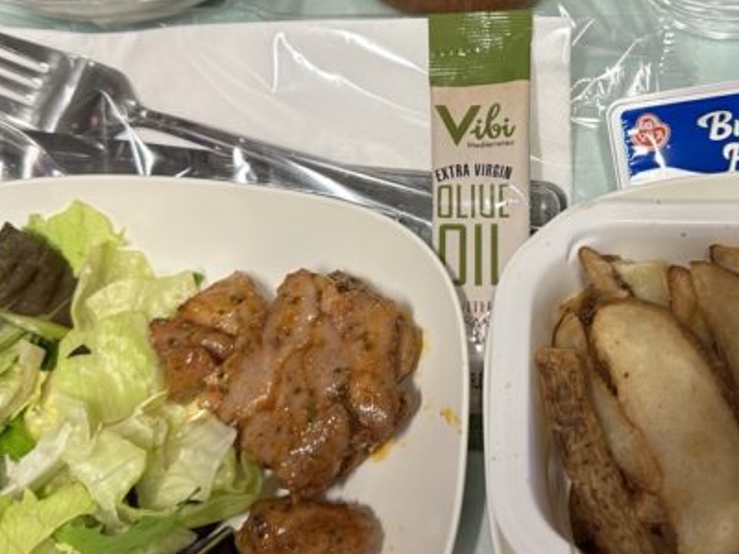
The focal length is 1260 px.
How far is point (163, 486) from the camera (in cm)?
28.4
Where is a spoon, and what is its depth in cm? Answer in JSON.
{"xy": [34, 154], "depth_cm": 32.2}
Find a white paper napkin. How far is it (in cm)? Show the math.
Location: (322, 84)
Edges: (30, 36), (566, 113)
Apparent span = sqrt((566 - 30)^2 + (113 - 36)^2) = 542 px
Actual span ≈ 14.3 cm
Distance = focal length * actual span / apparent span = 1260 * 14.3 / 542 = 33.2 cm
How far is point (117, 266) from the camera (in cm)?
30.9
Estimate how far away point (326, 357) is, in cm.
28.5
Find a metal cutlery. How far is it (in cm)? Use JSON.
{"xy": [119, 119], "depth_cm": 32.7}
